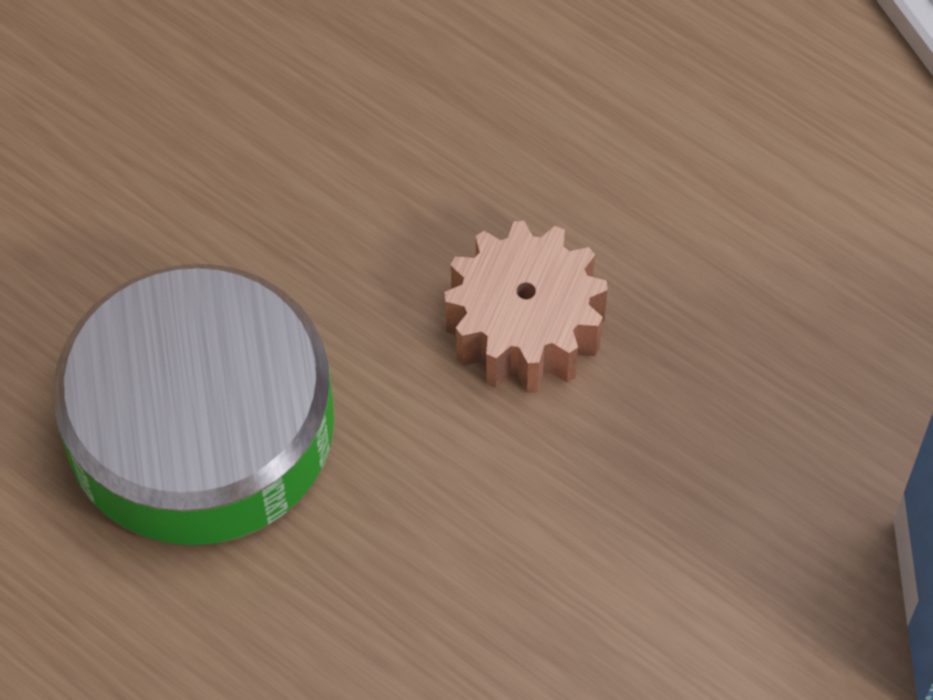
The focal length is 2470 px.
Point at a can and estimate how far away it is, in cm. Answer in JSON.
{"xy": [195, 404], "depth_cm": 75.0}
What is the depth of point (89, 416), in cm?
74.8
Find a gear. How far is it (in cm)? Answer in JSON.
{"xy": [525, 306], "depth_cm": 78.2}
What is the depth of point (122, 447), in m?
0.743
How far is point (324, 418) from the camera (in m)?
0.756
